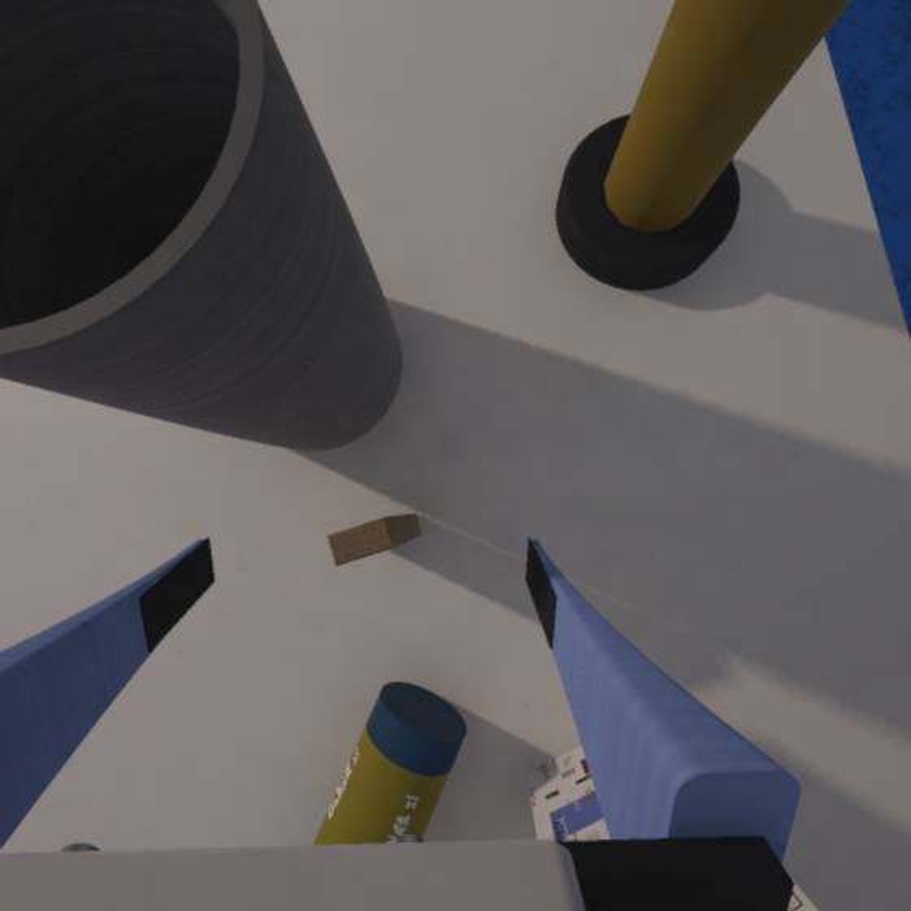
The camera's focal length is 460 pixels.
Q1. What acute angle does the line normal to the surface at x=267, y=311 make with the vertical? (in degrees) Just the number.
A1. 90

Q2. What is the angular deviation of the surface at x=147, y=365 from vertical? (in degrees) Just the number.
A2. 0

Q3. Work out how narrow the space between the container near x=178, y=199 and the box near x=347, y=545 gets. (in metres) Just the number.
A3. 0.044

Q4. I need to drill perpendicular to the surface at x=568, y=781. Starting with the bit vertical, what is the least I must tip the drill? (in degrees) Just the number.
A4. 90

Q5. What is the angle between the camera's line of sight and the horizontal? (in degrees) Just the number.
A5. 83

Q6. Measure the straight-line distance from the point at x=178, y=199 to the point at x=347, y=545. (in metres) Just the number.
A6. 0.148

